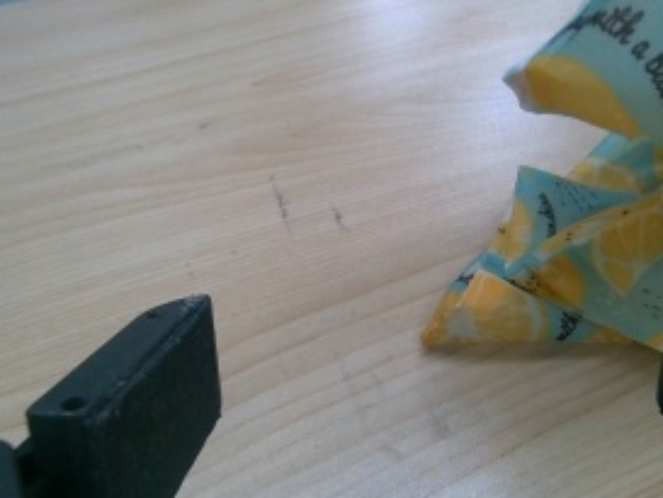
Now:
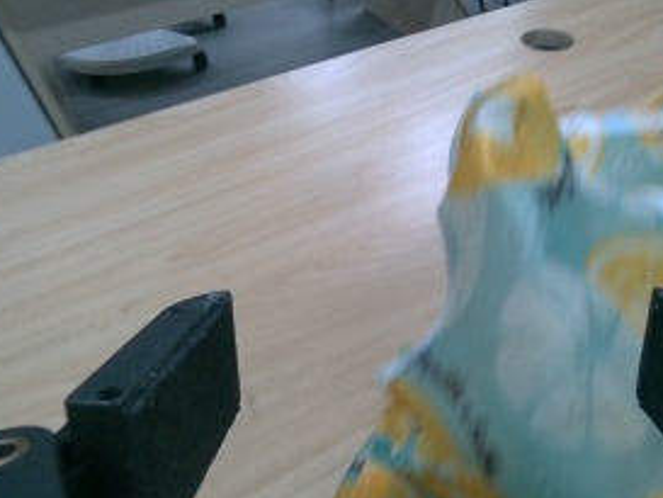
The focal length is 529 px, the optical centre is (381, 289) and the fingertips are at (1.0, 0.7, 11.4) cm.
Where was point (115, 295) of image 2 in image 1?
[194, 113]
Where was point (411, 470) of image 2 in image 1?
[530, 283]
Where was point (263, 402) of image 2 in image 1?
[352, 220]
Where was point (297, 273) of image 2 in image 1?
[392, 105]
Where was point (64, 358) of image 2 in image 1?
[137, 165]
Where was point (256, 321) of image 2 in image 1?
[345, 146]
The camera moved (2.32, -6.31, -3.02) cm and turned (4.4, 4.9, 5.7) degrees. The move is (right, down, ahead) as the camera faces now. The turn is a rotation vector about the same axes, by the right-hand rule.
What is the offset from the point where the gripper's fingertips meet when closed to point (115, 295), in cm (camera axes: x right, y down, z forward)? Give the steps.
Match in image 1: (194, 113)
Lens distortion: small
Without the rotation = (194, 113) rotated by (-4.4, -4.9, -5.7) degrees = (131, 173)
Disparity in y = 173 - 295 = -122 px
Pixels from centre = 173 - 289 = -116 px
Depth = (focal length × move down - pixels from centre × move ahead) / disparity = (529 × (-6.31) - (-116) × (-3.02)) / (-122) = (-3337.99 - 350.32) / (-122) = -3688.31 / (-122) = 30.2 cm
Right of the camera = (x - centre x) × depth / focal length = (115 - 381) × 30.2 / 529 = -15.2 cm
Down from the camera = (y - centre y) × depth / focal length = (295 - 289) × 30.2 / 529 = 0.3 cm
From the fingertips = (right, down, depth) - fingertips = (-15.2, 0.3, 30.2) - (1.0, 0.7, 11.4) = (-16.2, -0.4, 18.8) cm
Is that point where the fingertips would close? no
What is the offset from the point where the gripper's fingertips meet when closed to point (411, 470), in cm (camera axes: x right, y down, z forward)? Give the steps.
Match in image 1: (530, 283)
Lens distortion: small
Without the rotation = (530, 283) rotated by (-4.4, -4.9, -5.7) degrees = (483, 311)
Disparity in y = 311 - 470 = -159 px
Pixels from centre = 311 - 289 = 22 px
Depth = (focal length × move down - pixels from centre × move ahead) / disparity = (529 × (-6.31) - 22 × (-3.02)) / (-159) = (-3337.99 - (-66.44)) / (-159) = -3271.55 / (-159) = 20.6 cm
Right of the camera = (x - centre x) × depth / focal length = (411 - 381) × 20.6 / 529 = 1.2 cm
Down from the camera = (y - centre y) × depth / focal length = (470 - 289) × 20.6 / 529 = 7.0 cm
From the fingertips = (right, down, depth) - fingertips = (1.2, 7.0, 20.6) - (1.0, 0.7, 11.4) = (0.2, 6.3, 9.2) cm
Is that point where the fingertips would close? no
